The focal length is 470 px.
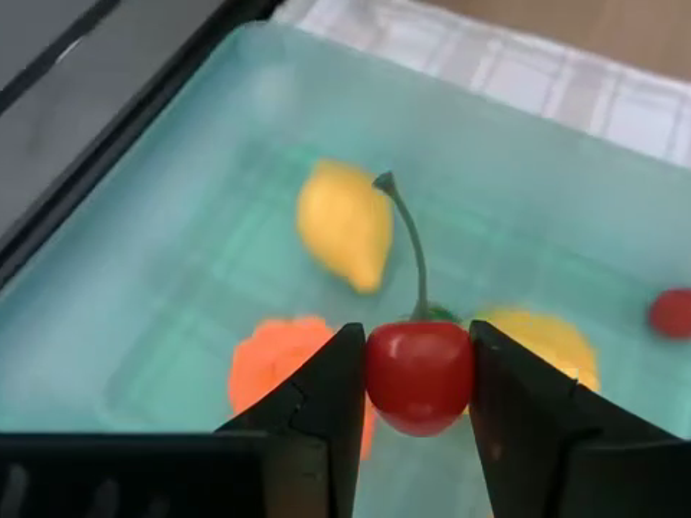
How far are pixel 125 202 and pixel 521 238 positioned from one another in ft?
0.675

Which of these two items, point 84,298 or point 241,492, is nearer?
point 241,492

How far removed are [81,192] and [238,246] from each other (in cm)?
9.1

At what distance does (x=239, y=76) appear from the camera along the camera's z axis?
26.5cm

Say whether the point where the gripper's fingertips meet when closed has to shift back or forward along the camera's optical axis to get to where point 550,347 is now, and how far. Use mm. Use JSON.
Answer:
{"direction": "forward", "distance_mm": 53}

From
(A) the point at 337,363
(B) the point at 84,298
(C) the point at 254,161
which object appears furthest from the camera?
(C) the point at 254,161

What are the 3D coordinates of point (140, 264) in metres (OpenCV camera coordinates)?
(-0.101, 0.003, 0.236)

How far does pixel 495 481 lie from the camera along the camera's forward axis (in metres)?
0.080

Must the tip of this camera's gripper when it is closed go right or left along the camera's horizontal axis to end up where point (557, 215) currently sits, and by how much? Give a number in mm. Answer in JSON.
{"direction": "right", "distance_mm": 93}

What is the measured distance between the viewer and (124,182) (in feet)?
0.841

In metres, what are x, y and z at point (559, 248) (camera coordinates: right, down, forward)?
(0.107, -0.005, 0.226)

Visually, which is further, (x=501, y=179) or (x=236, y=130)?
(x=236, y=130)

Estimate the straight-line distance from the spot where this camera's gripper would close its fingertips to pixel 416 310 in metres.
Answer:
0.105

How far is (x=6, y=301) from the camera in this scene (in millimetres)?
230

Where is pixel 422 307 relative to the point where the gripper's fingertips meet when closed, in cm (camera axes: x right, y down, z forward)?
(1.8, 0.2, 10.2)

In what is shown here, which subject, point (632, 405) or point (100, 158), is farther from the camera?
point (100, 158)

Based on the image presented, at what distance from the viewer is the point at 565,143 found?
0.834 feet

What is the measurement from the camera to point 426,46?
29.3cm

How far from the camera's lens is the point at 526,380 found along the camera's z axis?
0.072 meters

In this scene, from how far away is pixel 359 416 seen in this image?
0.087 metres

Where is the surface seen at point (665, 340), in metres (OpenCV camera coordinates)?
(0.147, 0.037, 0.203)

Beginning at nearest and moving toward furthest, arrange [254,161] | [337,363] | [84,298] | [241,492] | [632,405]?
1. [241,492]
2. [337,363]
3. [632,405]
4. [84,298]
5. [254,161]

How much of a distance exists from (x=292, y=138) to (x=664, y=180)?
20.4 cm

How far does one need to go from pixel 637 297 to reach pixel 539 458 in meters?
0.188

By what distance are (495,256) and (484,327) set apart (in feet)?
0.451

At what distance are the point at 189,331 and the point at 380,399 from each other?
15.1cm

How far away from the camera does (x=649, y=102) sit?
10.34 inches
